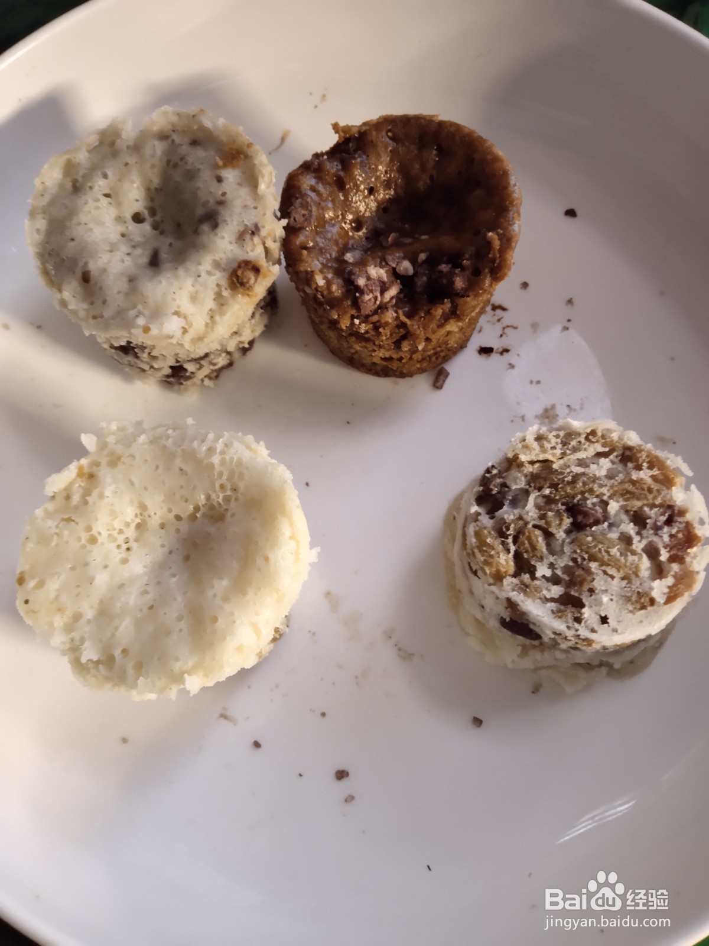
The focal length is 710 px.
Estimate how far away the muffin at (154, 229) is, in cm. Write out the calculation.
Edges: (167, 107), (167, 383)
Real span: about 7.0 cm
Apparent span = 383 - 107 = 276 px
Depth = focal length * real span / apparent span = 710 * 7.0 / 276 = 18.0 cm
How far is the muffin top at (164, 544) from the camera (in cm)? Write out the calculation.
Edges: (18, 557), (314, 555)
Real span: about 6.7 cm
Apparent span = sqrt((314 - 18)^2 + (557 - 555)^2) = 296 px
Depth = focal length * real span / apparent span = 710 * 6.7 / 296 = 16.1 cm
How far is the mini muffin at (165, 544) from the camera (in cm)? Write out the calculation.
Edges: (18, 557), (315, 555)
Real span: about 6.7 cm
Apparent span = sqrt((315 - 18)^2 + (557 - 555)^2) = 297 px
Depth = focal length * real span / apparent span = 710 * 6.7 / 297 = 16.0 cm
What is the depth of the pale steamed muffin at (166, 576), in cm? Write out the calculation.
Edges: (18, 557), (315, 556)
Real span: about 6.7 cm
Apparent span = sqrt((315 - 18)^2 + (557 - 556)^2) = 297 px
Depth = focal length * real span / apparent span = 710 * 6.7 / 297 = 16.0 cm
